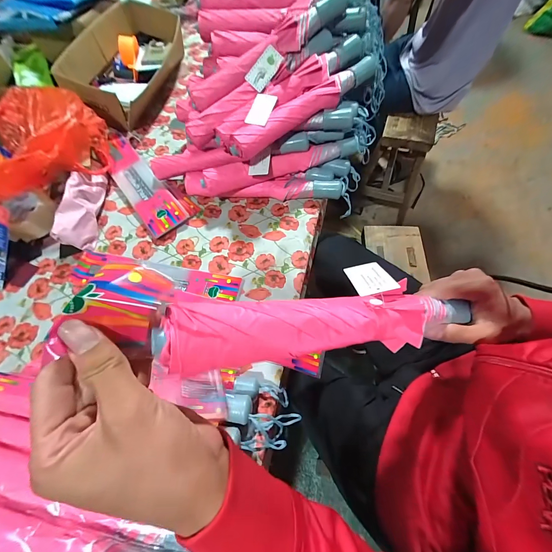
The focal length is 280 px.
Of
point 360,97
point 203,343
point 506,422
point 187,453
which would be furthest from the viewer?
point 360,97

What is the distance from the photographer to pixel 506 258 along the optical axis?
1304 millimetres

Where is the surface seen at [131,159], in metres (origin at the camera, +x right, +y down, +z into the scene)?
(-0.357, -0.287, 0.681)

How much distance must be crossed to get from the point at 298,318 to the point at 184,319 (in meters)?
0.085

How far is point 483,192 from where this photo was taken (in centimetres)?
142.3

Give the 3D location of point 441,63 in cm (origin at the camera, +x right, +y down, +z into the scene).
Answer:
(50.0, -64.3, 83.5)

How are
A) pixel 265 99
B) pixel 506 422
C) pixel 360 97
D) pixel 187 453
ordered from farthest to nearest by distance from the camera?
pixel 360 97
pixel 265 99
pixel 506 422
pixel 187 453

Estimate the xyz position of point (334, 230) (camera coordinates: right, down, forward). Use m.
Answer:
(0.297, -0.229, 1.404)

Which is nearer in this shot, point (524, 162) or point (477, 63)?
point (477, 63)

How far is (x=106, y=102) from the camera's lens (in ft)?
2.270

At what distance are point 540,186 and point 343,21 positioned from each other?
1513mm

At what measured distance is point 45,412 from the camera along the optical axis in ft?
0.496

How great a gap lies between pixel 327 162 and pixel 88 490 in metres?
0.619

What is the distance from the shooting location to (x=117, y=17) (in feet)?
2.677

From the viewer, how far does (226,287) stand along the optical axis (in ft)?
1.717

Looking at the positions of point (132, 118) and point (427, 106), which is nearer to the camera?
point (132, 118)

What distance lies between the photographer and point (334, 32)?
1.768 feet

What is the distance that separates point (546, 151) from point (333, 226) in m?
1.427

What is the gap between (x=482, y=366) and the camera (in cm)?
26.0

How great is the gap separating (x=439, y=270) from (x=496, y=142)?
98.9 centimetres

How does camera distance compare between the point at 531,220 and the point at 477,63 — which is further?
the point at 531,220

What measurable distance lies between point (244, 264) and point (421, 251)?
0.435 m

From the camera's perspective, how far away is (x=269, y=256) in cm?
54.9
